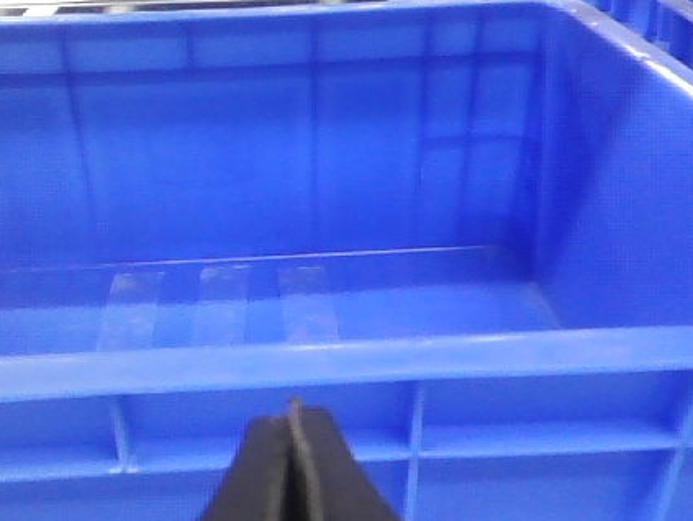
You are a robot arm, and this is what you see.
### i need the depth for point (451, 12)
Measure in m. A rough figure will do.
0.42 metres

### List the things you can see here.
A blue plastic bin, part of another blue plastic item behind it, and a dark gripper tip.

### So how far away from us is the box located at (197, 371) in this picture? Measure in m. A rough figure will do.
0.17 metres

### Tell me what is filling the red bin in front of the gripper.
The bin is blue, and it looks empty.

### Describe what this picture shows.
A dark gripper tip points toward a blue plastic bin that looks empty, with ribs along its outside.

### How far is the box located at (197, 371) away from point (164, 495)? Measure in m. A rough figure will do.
0.04 metres

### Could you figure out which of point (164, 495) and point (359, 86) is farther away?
point (359, 86)

